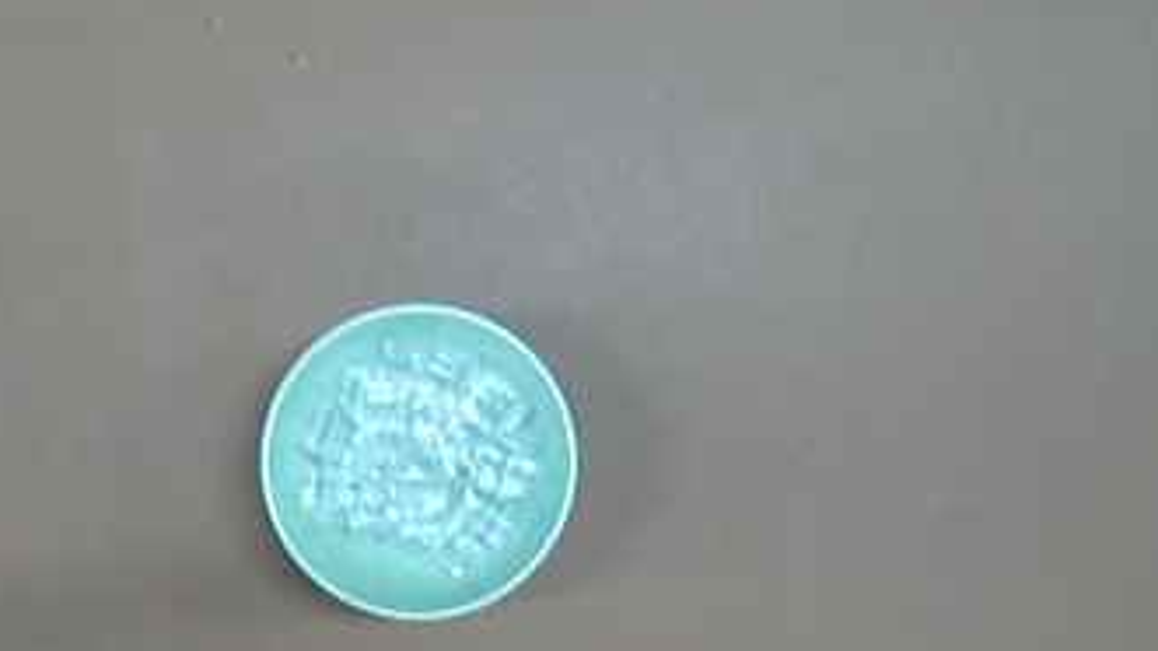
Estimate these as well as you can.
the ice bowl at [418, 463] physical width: 13.8 centimetres
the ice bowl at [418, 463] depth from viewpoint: 60.7 centimetres
